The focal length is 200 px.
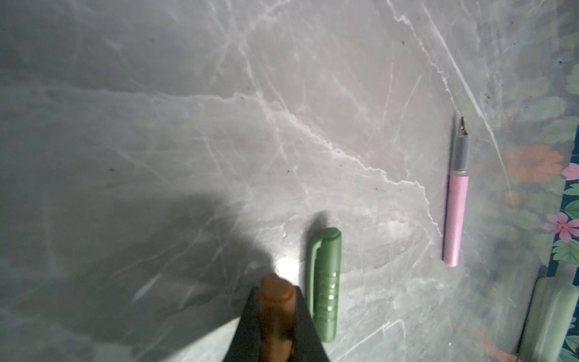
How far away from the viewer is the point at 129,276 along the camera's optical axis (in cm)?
7.2

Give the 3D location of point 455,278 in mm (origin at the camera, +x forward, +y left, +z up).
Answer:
(212, -186, -94)

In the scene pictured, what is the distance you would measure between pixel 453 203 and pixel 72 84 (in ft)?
0.794

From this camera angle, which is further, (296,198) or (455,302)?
(455,302)

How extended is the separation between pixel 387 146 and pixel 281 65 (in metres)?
0.084

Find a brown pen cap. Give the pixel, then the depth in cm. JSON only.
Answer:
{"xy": [275, 289], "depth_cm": 7.3}

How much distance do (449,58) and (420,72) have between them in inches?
1.54

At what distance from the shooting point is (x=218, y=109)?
0.078 metres

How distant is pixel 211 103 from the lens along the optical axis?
0.077 metres

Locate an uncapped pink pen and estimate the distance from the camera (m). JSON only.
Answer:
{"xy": [455, 201], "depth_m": 0.171}

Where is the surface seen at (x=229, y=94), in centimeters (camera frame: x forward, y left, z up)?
(7.9, 1.9, 3.2)

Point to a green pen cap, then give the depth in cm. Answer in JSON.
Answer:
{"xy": [323, 282], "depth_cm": 10.5}

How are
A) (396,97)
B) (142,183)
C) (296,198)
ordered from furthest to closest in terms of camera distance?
1. (396,97)
2. (296,198)
3. (142,183)

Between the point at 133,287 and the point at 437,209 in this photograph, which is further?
the point at 437,209

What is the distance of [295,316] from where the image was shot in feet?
0.243

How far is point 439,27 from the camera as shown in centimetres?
13.8

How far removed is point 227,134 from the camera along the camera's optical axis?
81mm

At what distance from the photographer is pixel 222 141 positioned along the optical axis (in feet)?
0.264

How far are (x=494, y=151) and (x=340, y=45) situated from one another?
229 mm

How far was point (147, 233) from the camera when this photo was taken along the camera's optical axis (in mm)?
73
